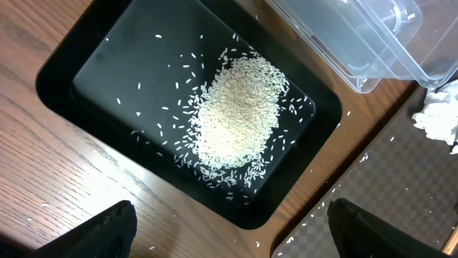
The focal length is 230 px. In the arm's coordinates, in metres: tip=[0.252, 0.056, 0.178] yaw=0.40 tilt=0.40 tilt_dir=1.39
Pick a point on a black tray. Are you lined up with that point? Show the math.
Black tray: pixel (49, 79)
Spot straight below the gripper: (193, 138)
Gap right in the image ≈ -0.133 m
Gap up in the image ≈ 0.064 m
Image right, in the arm's axes = (cos(yaw), sin(yaw)) = (cos(0.40), sin(0.40)) = (0.921, 0.389)
Image up, in the arm's axes = (-sin(yaw), cos(yaw)) = (-0.389, 0.921)
Move = gap right · image right + gap up · image up = -0.133 · (0.921, 0.389) + 0.064 · (-0.389, 0.921) = (-0.147, 0.007) m
Target = tip + move = (0.252, 0.056) + (-0.147, 0.007) = (0.105, 0.063) m
Distance to move = √((-0.147)² + 0.007²) = 0.147 m
Lined up (within 0.02 m)? 0.147 ≥ 0.02, so no
